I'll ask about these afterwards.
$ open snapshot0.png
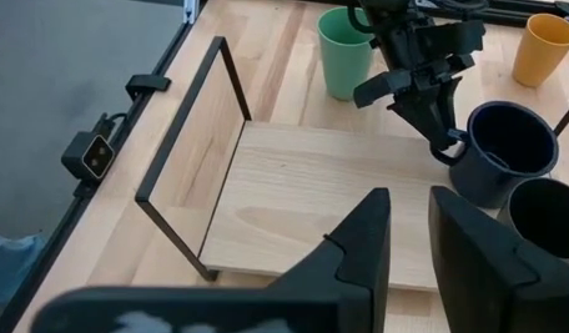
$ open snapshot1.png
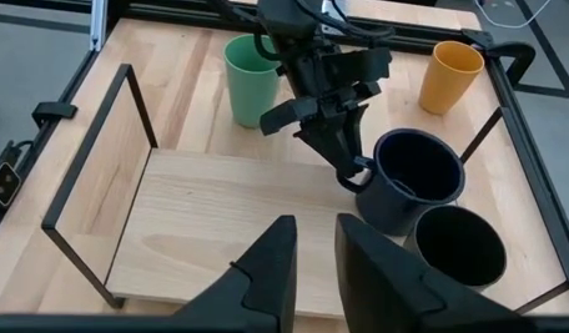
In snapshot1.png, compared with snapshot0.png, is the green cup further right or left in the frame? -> Left
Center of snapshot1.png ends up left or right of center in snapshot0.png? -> Right
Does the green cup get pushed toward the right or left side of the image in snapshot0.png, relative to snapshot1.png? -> Right
